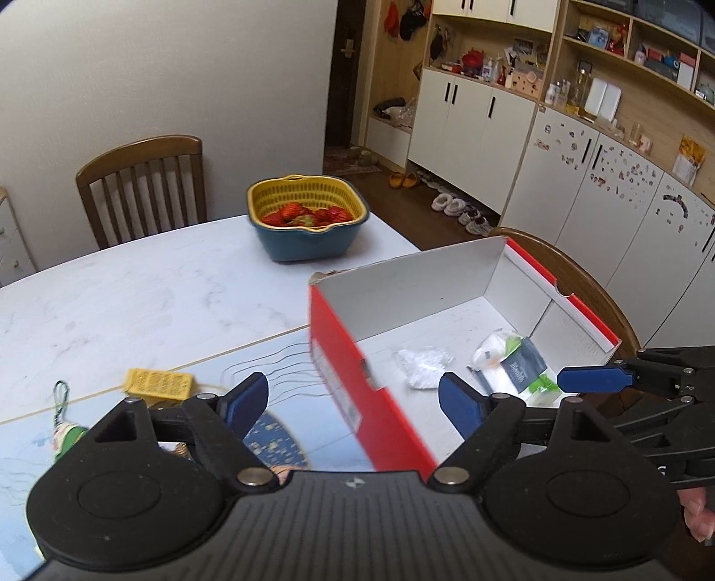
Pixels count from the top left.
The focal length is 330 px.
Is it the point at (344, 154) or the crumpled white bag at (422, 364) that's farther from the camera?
The point at (344, 154) is farther.
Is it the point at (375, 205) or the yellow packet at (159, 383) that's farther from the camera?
The point at (375, 205) is farther.
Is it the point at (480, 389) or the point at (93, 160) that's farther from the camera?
The point at (93, 160) is farther.
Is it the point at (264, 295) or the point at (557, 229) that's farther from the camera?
The point at (557, 229) is farther.
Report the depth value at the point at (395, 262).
0.343 m.
